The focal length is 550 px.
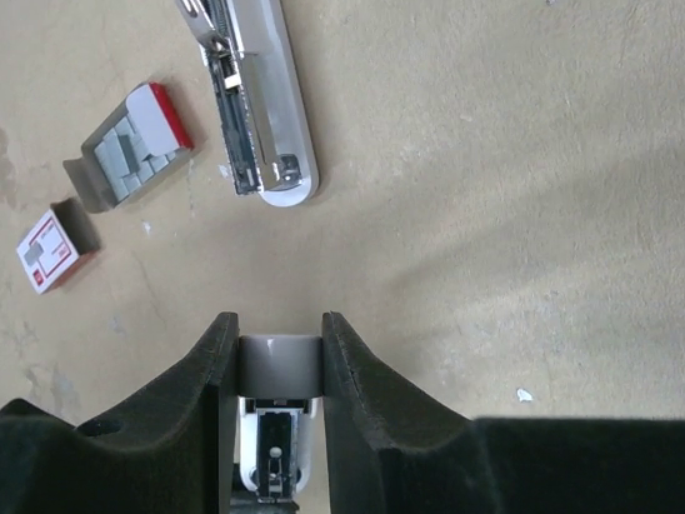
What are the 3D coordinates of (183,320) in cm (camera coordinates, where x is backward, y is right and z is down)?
(-30.8, -9.3, 3.7)

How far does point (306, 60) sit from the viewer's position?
221 mm

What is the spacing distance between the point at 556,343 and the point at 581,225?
4.5 centimetres

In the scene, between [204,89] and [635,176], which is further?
[204,89]

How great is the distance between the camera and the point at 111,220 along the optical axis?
1.036 feet

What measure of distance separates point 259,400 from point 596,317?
125 millimetres

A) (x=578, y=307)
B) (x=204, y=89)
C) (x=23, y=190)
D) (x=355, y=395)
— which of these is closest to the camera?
(x=355, y=395)

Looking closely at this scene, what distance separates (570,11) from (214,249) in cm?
18.6

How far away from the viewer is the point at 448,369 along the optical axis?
0.755 ft

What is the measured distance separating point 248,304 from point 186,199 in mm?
63

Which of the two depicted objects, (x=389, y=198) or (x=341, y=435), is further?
(x=389, y=198)

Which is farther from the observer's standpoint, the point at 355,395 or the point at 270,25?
the point at 270,25

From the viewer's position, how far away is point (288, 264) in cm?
25.7

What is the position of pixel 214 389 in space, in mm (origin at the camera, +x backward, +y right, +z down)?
(-89, -22, 22)

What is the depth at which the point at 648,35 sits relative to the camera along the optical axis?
0.17 metres

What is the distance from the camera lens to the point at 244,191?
0.22m

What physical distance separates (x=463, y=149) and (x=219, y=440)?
14.7 centimetres

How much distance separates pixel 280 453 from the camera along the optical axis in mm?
193

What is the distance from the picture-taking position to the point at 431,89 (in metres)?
0.20

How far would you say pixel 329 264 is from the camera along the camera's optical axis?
9.64 inches

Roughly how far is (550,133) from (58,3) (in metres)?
0.26

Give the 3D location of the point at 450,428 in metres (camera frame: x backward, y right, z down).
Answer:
(-0.074, 0.014, 0.023)

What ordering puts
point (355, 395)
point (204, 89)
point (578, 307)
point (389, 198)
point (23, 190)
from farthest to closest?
point (23, 190) → point (204, 89) → point (389, 198) → point (578, 307) → point (355, 395)
